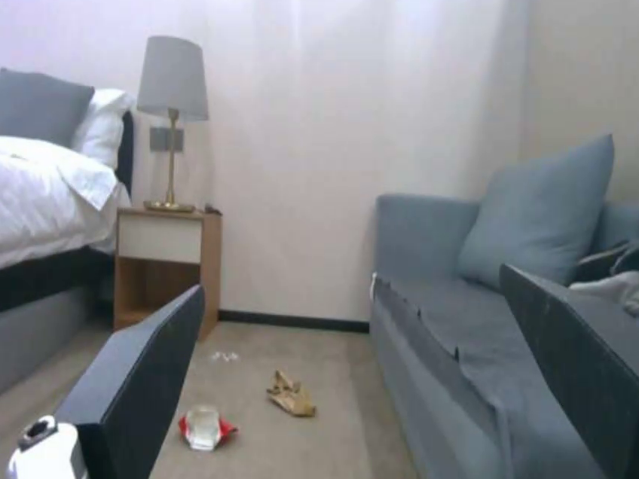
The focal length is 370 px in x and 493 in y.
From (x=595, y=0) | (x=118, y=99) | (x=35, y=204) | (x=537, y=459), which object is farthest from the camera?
(x=118, y=99)

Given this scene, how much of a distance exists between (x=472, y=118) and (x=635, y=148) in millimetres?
809

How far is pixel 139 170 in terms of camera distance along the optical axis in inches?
77.79

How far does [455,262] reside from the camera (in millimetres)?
1808

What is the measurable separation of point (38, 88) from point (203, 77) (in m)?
0.692

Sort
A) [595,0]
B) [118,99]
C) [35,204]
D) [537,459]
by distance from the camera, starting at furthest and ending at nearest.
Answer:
[118,99] → [595,0] → [35,204] → [537,459]

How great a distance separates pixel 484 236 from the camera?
1.573m

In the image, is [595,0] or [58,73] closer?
[595,0]

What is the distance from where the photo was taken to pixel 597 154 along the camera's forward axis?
1173mm

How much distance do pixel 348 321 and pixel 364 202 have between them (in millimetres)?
495

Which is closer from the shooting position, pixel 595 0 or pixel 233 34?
pixel 595 0

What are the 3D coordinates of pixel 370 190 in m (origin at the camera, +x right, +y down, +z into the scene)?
(0.274, -0.199, 2.000)

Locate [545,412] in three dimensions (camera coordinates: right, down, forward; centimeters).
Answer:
(31.7, 18.2, 50.8)

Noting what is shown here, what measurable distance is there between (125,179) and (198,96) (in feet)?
1.862

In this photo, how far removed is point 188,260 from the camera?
166.9 centimetres

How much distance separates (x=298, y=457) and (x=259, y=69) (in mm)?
1491

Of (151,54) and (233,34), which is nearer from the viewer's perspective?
(151,54)

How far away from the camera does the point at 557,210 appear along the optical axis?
4.039ft

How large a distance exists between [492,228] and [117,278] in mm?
1647

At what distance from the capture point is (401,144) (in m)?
1.983

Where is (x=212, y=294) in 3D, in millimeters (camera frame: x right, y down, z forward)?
(-541, 210, 1873)

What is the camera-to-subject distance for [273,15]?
1.924 m

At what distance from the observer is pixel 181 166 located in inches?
78.13
